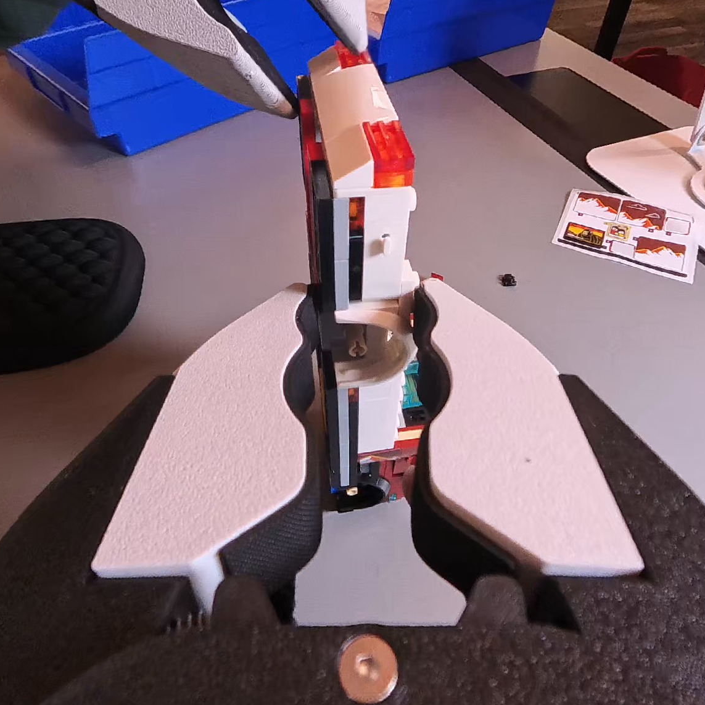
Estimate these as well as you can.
[INFO] sensor-to-small sticker sheet located at (625, 235) distance (inches): 14.5
[INFO] which nearer the blue plastic bin located at (468, 10) vs pixel (219, 496): pixel (219, 496)
[INFO] shallower of pixel (352, 427) and pixel (222, 297): pixel (352, 427)
[INFO] camera depth of pixel (382, 563) (inches): 8.9
[INFO] the blue plastic bin located at (468, 10) to the small sticker sheet located at (625, 235) dist (inches): 13.4
[INFO] closer: pixel (393, 16) or pixel (173, 429): pixel (173, 429)
